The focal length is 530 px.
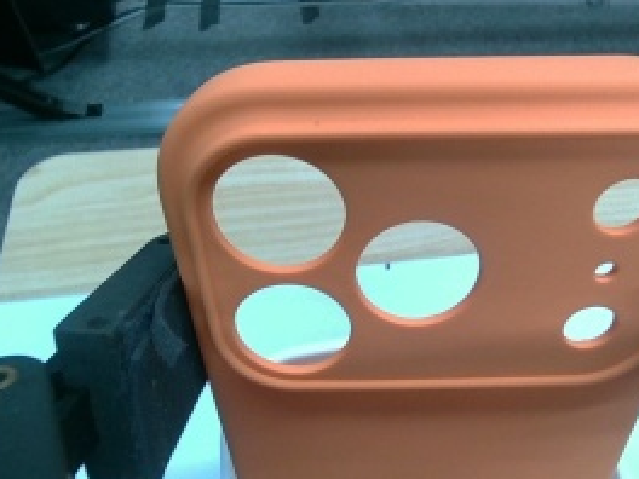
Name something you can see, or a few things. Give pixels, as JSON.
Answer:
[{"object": "orange phone case", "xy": [439, 356]}]

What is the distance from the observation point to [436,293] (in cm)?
25.1

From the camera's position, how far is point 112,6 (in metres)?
1.333

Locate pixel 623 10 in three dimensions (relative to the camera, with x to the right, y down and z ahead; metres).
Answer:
(0.869, -0.655, 1.426)

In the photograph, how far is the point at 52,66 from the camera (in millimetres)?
1319

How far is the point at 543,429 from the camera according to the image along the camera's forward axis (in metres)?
0.087

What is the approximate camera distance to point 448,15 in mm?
1422

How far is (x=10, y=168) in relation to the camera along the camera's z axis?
1.159 metres

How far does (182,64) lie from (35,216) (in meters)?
1.125

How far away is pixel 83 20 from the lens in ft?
4.341

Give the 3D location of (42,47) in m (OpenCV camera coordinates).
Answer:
(-0.665, -0.465, 1.341)

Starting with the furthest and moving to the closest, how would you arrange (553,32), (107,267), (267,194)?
(553,32)
(267,194)
(107,267)

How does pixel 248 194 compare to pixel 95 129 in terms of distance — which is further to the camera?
pixel 95 129

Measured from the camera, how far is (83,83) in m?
1.297

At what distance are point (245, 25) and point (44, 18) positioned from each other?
463 mm

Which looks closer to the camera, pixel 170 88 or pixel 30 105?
pixel 30 105

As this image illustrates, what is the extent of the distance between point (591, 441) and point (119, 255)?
254mm

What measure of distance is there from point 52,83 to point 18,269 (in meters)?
1.177
